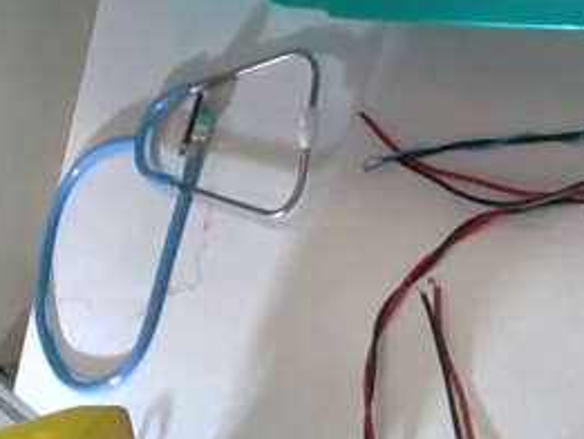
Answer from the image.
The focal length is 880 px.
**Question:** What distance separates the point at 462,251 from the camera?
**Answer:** 45.5 cm

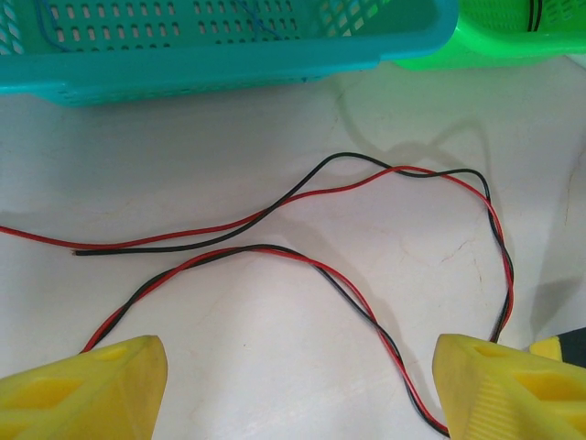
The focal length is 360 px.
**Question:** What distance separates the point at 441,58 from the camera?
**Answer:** 26.5 cm

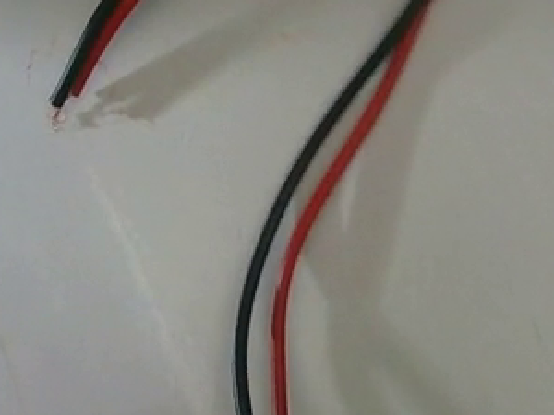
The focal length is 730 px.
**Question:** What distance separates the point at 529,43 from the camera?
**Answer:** 14.8 cm

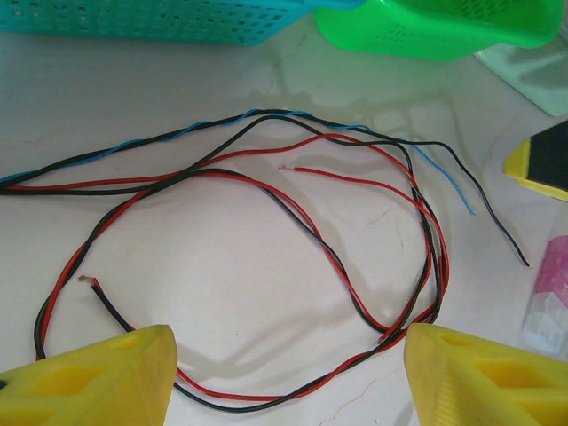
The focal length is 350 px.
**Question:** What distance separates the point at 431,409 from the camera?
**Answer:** 7.9 cm

